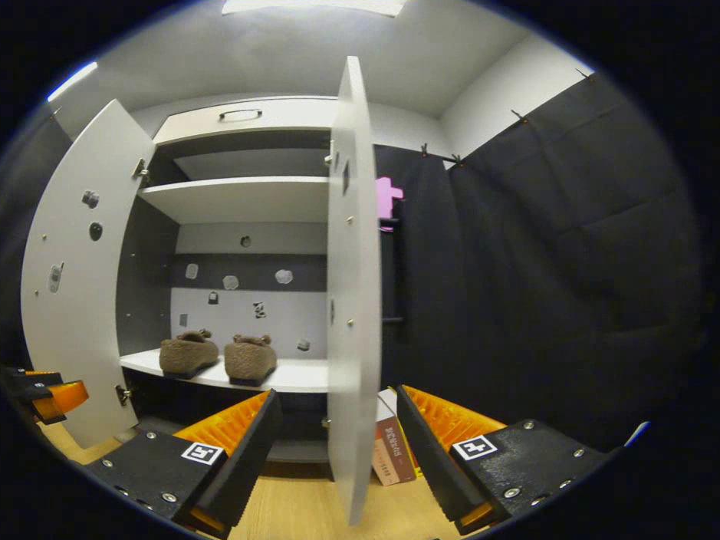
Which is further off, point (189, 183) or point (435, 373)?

point (435, 373)

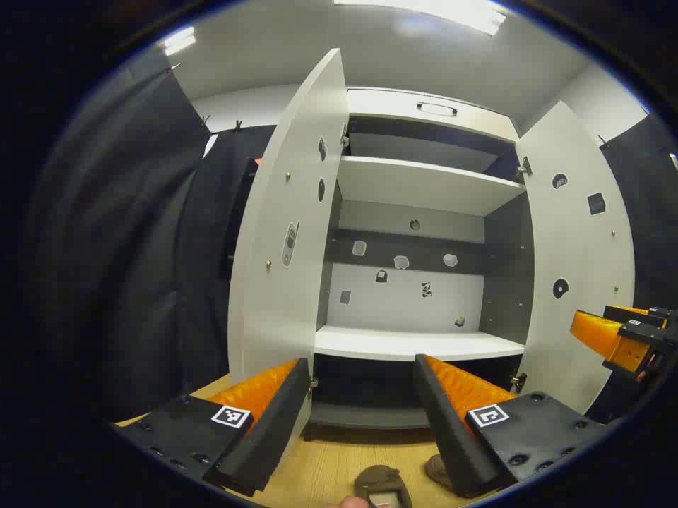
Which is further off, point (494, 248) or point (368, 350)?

point (494, 248)

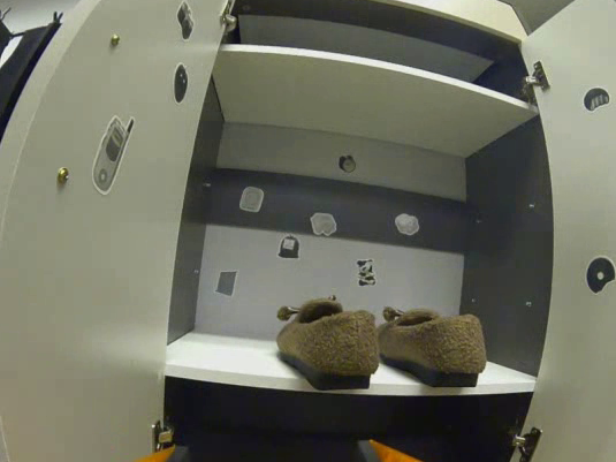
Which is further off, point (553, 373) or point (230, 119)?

point (230, 119)

